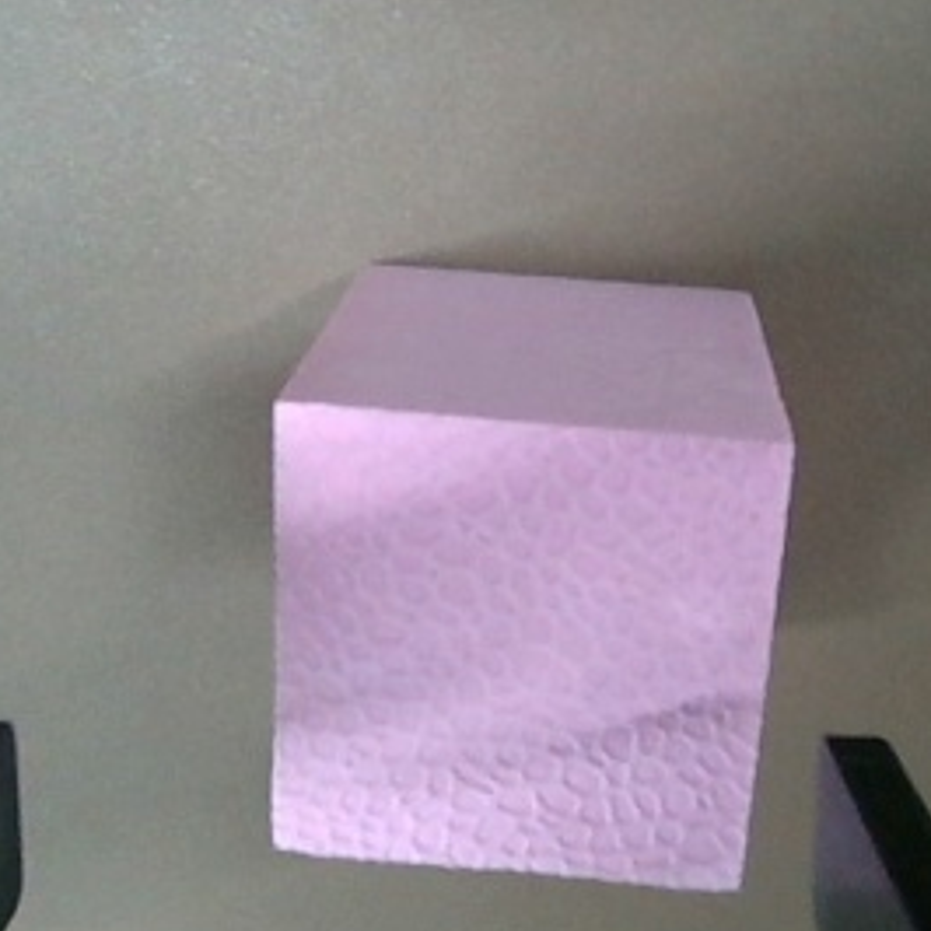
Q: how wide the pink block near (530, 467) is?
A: about 2.2 in
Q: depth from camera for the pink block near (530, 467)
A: about 6.0 in
